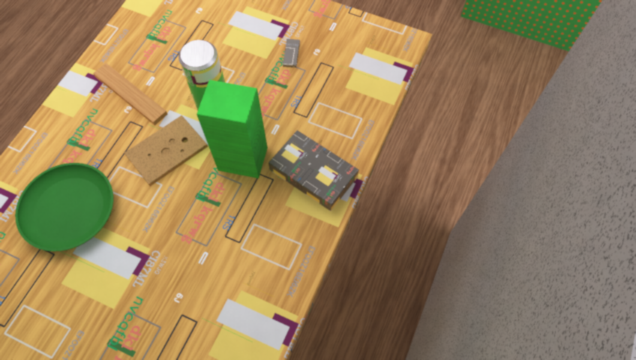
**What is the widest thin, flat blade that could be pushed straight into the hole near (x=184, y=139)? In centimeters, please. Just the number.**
1.0

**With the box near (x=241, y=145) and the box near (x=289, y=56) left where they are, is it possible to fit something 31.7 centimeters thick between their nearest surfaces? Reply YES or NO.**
NO

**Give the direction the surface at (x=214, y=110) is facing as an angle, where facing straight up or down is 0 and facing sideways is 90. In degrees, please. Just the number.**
0

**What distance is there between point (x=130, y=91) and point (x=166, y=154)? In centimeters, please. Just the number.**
13.1

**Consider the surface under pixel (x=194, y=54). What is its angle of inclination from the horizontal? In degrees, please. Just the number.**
0

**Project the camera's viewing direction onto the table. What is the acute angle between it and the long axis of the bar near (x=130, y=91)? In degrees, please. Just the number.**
50

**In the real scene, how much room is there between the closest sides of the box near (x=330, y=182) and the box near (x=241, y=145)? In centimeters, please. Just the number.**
1.2

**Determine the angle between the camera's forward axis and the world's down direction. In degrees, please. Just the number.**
26

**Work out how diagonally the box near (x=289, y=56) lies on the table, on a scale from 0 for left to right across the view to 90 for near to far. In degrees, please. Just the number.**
84

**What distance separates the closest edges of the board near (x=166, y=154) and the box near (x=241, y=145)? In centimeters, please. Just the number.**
2.7

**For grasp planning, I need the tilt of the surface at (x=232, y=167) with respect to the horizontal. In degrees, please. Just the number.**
90

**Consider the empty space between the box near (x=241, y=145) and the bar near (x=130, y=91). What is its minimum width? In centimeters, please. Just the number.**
11.0

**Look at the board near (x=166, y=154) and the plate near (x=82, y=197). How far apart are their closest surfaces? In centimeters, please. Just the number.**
4.1

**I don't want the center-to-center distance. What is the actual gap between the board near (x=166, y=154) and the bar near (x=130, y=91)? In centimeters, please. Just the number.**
1.6

